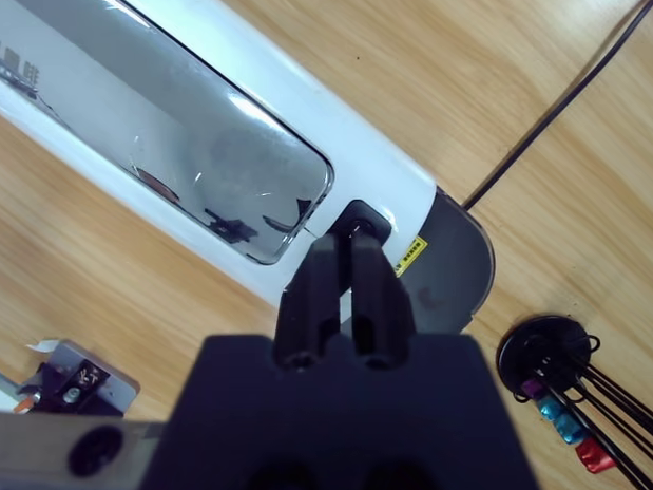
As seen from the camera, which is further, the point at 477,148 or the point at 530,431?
the point at 530,431

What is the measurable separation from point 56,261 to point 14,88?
319 millimetres

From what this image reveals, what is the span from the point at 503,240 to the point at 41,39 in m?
0.379

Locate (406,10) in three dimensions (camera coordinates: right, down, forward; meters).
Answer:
(0.076, -0.221, 0.301)

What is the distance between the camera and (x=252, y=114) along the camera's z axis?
119 mm

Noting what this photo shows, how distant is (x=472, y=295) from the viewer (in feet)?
0.587

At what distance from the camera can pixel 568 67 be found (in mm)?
302

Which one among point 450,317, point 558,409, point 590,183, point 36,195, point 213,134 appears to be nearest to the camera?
point 213,134

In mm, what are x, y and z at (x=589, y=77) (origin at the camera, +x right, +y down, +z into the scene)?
(260, -166, 301)

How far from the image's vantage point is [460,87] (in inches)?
12.27

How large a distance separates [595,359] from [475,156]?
296 millimetres

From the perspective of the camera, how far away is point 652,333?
13.90 inches

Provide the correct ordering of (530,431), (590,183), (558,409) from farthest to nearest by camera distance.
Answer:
(530,431) → (590,183) → (558,409)

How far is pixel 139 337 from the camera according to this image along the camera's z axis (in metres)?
0.379

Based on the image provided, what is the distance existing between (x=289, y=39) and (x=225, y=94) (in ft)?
0.782

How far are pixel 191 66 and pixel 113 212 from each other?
0.298 metres

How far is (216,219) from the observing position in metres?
0.127

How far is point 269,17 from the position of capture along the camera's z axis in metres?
0.307

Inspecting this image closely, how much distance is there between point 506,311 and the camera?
0.355 m

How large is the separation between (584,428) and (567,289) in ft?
0.493

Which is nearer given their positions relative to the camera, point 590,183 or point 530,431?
point 590,183

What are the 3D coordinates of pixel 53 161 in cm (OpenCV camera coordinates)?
(-28.9, -8.9, 34.2)
